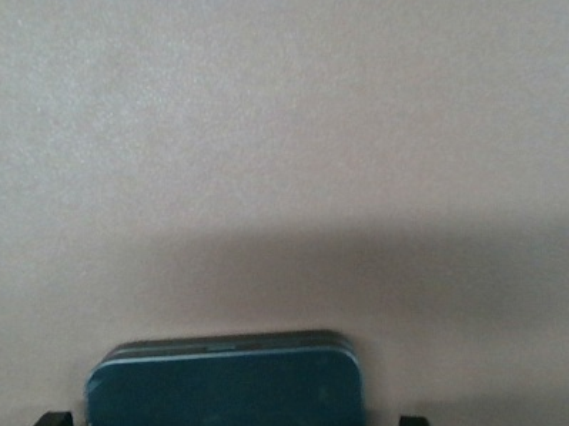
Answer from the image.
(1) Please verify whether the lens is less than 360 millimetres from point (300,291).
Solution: Yes
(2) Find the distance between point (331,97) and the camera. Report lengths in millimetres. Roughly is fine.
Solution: 152
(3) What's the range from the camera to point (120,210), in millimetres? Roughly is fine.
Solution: 153
